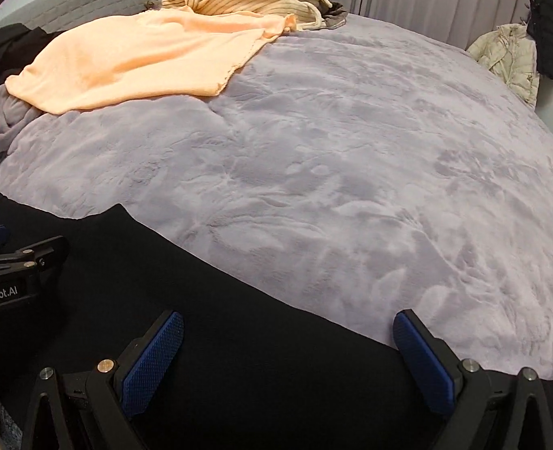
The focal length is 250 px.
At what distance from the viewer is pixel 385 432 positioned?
0.227 ft

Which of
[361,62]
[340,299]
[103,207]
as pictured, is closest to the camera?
[340,299]

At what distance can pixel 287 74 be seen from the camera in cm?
28.4

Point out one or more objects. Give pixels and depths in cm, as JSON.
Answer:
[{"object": "peach towel", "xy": [132, 66], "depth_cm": 33.5}]

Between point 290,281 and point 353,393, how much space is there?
6.3 cm

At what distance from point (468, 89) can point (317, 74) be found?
342mm

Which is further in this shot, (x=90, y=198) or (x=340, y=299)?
(x=90, y=198)

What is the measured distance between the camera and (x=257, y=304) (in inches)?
4.36

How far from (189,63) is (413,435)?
1.542 ft

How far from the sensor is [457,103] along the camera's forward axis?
28.0 cm

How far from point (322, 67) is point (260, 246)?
0.30 metres

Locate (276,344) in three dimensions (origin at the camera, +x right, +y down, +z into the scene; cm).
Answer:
(-0.1, 5.1, 9.8)

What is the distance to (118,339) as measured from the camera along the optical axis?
9.8 cm

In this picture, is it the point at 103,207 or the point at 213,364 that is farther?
the point at 103,207

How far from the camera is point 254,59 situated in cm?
31.2

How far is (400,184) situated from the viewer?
0.17 metres

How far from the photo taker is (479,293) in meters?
0.11

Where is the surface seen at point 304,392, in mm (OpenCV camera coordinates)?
(11, 68, 85)
